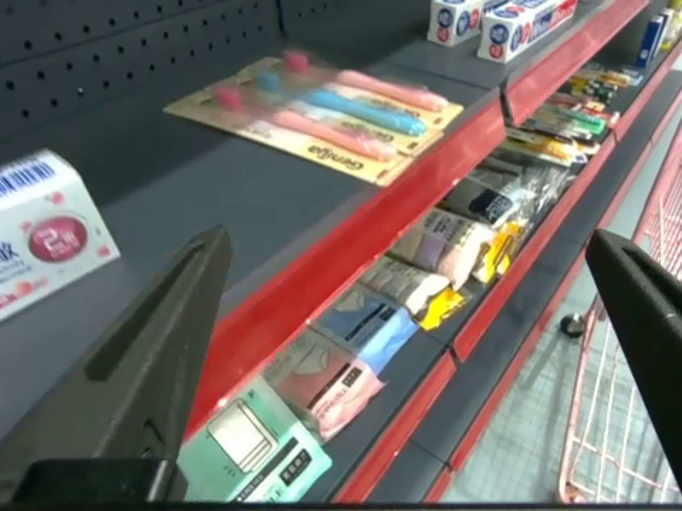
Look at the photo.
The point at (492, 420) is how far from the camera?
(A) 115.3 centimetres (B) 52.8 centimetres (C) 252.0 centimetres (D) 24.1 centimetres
(A) 115.3 centimetres
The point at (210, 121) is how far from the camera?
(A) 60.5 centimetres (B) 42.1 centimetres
(B) 42.1 centimetres
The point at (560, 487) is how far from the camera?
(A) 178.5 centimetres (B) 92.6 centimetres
(B) 92.6 centimetres
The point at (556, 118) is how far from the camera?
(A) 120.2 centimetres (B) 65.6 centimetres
(A) 120.2 centimetres
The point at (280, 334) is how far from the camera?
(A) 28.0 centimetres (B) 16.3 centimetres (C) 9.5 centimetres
(A) 28.0 centimetres
